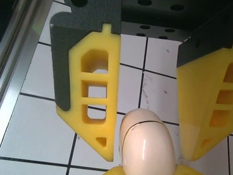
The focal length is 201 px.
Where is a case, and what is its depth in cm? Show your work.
Pixel: (147, 135)
Opposite edges: (123, 170), (175, 162)
Apparent size = √((175 − 123)² + (170 − 162)²) = 53 px
Real size ≈ 2.2 cm
Distance from the camera = focal length × real size ÷ apparent size = 201 × 2.2 ÷ 53 = 8.3 cm
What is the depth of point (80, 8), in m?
0.072
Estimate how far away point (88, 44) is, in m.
0.075
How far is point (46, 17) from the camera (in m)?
0.373
